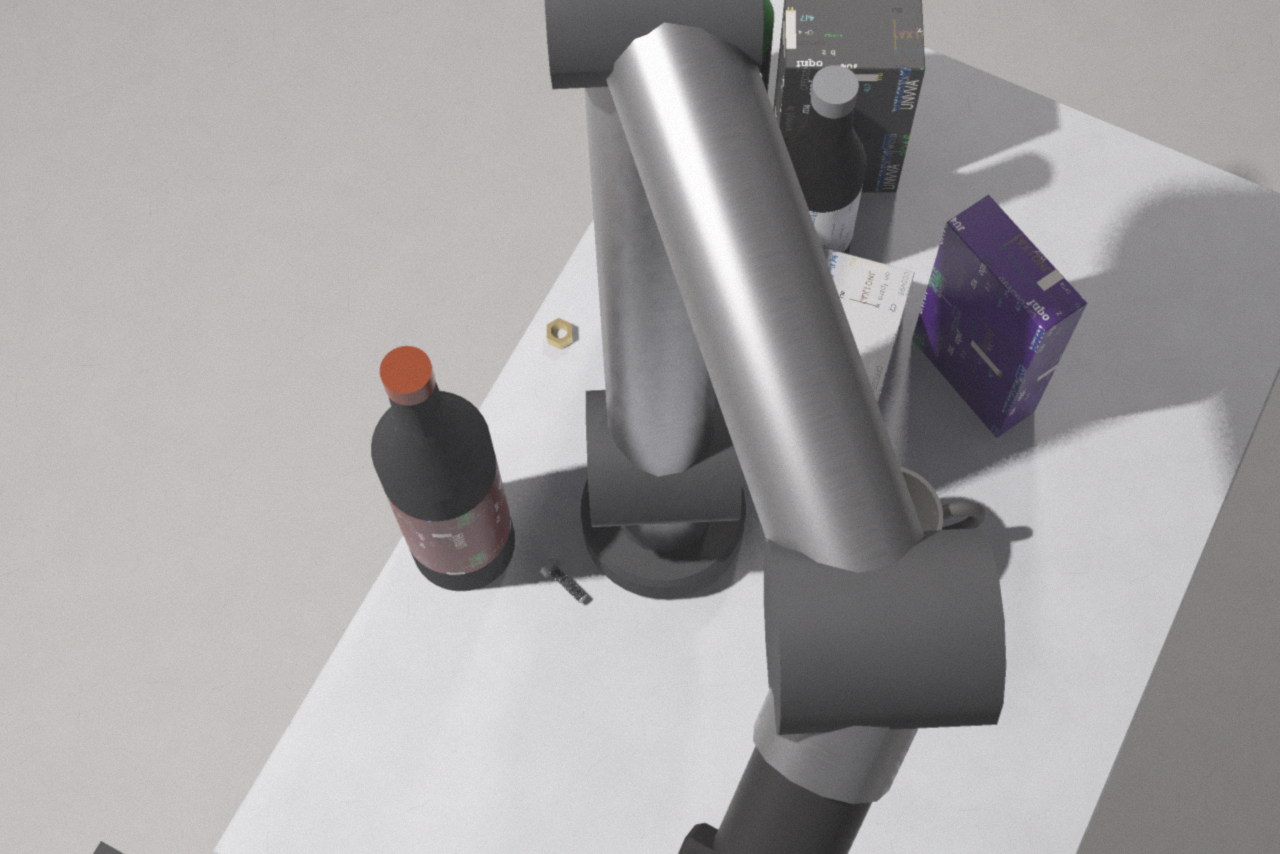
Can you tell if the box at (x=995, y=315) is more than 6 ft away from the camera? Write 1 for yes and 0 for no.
0
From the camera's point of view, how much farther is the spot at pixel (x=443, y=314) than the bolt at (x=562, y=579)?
Just about 3.4 ft.
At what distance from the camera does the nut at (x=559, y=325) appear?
4.4 ft or so.
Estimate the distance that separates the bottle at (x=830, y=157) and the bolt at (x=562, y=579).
Somewhere around 1.2 ft.
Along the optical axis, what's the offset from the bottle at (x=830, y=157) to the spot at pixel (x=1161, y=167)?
0.6 ft more distance.
